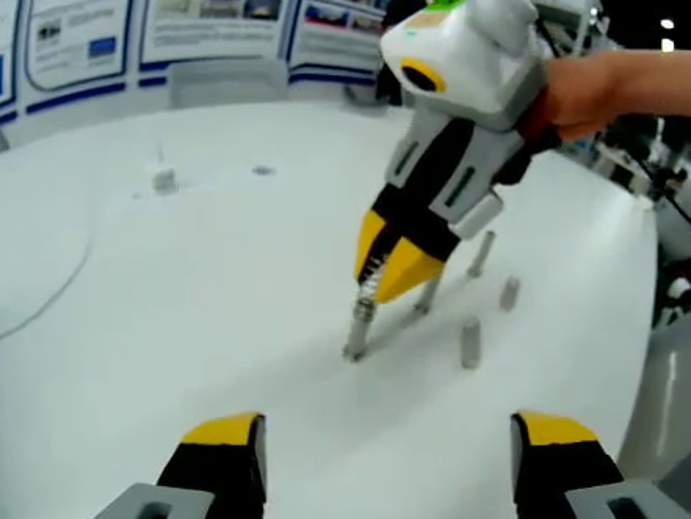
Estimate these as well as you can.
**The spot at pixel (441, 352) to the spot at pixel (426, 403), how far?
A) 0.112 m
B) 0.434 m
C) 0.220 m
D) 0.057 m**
D) 0.057 m

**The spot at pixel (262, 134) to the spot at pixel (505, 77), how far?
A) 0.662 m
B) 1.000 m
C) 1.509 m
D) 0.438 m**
A) 0.662 m

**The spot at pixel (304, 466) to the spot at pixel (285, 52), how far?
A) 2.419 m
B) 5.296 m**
A) 2.419 m

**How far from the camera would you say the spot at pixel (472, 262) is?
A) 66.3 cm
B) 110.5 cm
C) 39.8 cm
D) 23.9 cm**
C) 39.8 cm

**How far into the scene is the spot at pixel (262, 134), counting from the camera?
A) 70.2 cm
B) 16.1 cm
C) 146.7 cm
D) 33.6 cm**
A) 70.2 cm

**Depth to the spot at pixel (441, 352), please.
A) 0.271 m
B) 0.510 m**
A) 0.271 m

